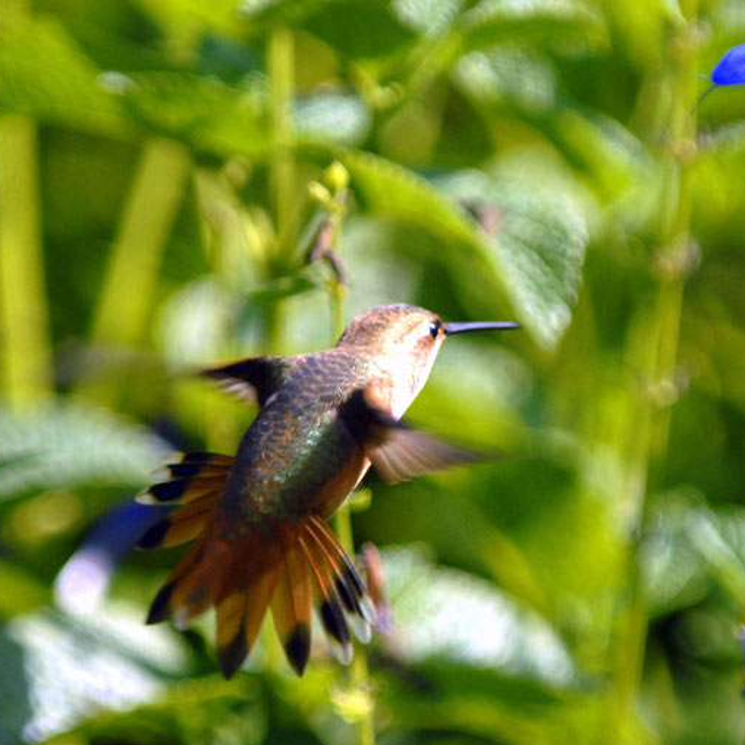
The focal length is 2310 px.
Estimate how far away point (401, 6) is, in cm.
46.9
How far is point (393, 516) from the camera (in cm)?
66.9
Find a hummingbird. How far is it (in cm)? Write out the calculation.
Position in the image: (296, 484)
Edges: (216, 646), (414, 307)
Span in the image = √((414 - 216)² + (646 - 307)²) = 393 px
Physical span ≈ 6.9 cm
Depth = focal length × physical span / span in the image = 2310 × 6.9 / 393 = 40.6 cm
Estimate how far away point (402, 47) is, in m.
0.475
